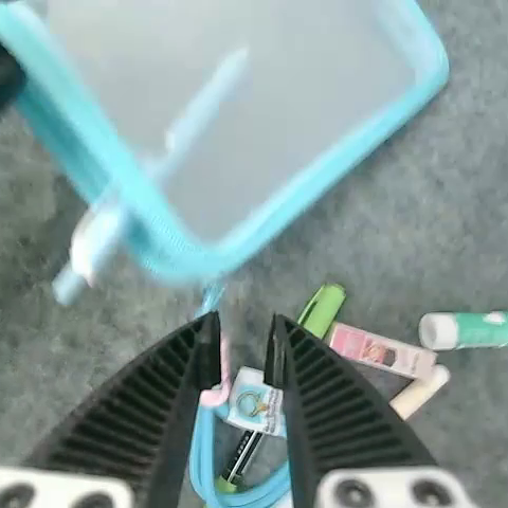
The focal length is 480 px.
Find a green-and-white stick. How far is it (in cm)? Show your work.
Pixel: (495, 329)
Edges: (496, 311), (497, 346)
Apparent span = √((497 - 496)² + (346 - 311)²) = 35 px
True span ≈ 1.9 cm
Distance = focal length × true span / apparent span = 480 × 1.9 / 35 = 26.1 cm
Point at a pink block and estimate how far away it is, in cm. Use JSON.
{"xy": [381, 352], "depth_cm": 25.3}
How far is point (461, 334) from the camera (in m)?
0.257
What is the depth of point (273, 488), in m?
0.252
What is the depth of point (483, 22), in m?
0.286
